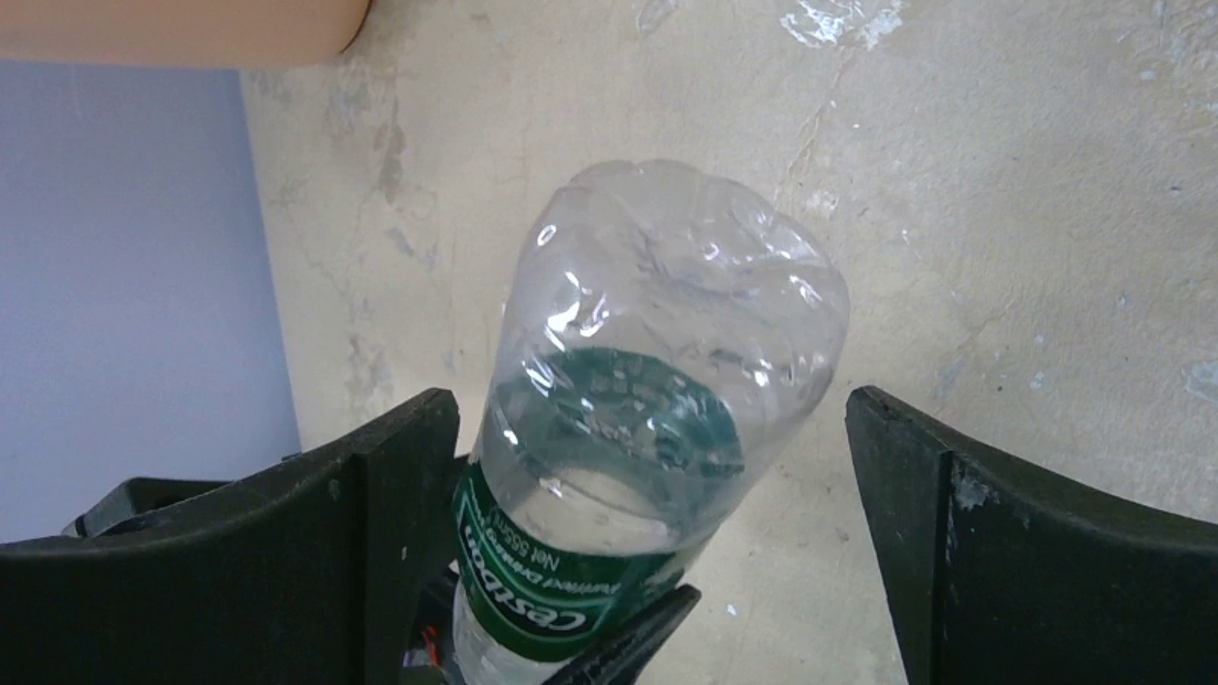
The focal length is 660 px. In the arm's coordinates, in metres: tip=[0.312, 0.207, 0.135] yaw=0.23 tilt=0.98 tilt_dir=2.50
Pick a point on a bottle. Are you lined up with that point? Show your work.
Bottle: pixel (589, 419)
Where the gripper would land if lowered straight down: (891, 320)
Error right in the picture ≈ 0.002 m
Error up in the picture ≈ 0.001 m
Picture right, in the arm's axes = (cos(yaw), sin(yaw)) = (cos(0.23), sin(0.23)) = (0.974, 0.228)
Picture up, in the arm's axes = (-sin(yaw), cos(yaw)) = (-0.228, 0.974)
Move = error right × picture right + error up × picture up = 0.002 × (0.974, 0.228) + 0.001 × (-0.228, 0.974) = (0.002, 0.001) m
Target = tip + move = (0.312, 0.207) + (0.002, 0.001) = (0.314, 0.208) m
Distance to move = √(0.002² + 0.001²) = 0.002 m
Lined up (within 0.02 m)? 0.002 < 0.02, so yes
